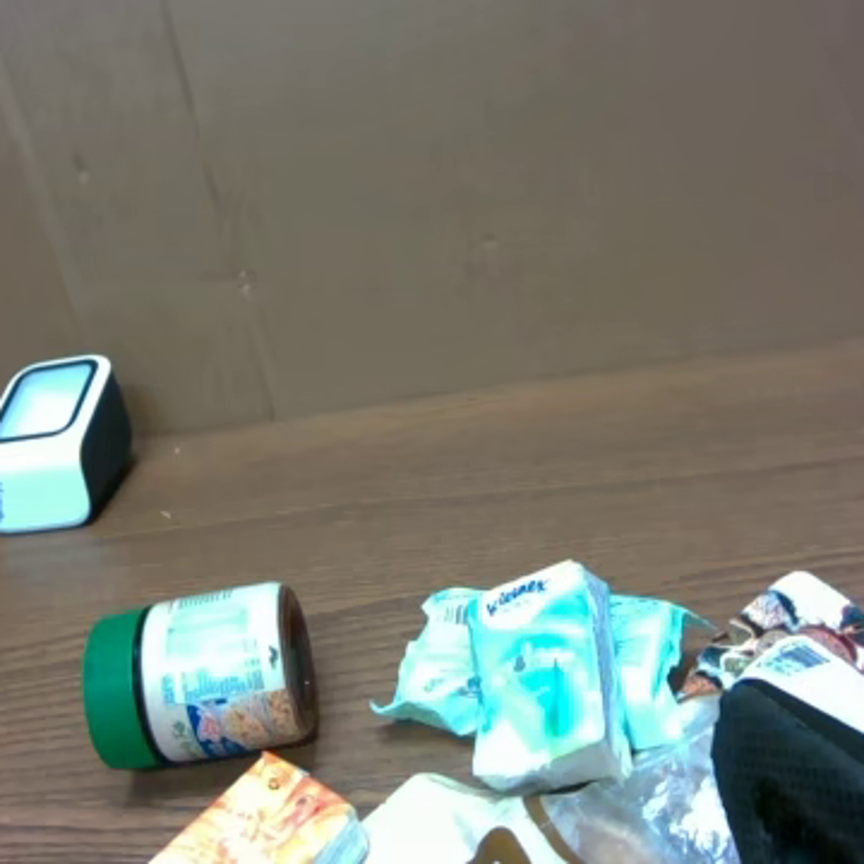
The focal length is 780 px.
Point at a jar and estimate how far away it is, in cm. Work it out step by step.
Pixel: (200, 670)
Edges: (184, 598), (211, 757)
Size in pixels = √((211 − 184)² + (757 − 598)²) = 161 px
True size ≈ 6.3 cm
Distance from the camera = focal length × true size ÷ size in pixels = 780 × 6.3 ÷ 161 = 30.5 cm
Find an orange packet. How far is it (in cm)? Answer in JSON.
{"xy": [282, 819], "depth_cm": 27.1}
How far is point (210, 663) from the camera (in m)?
0.30
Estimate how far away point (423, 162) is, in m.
0.56
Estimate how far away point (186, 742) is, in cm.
30.3
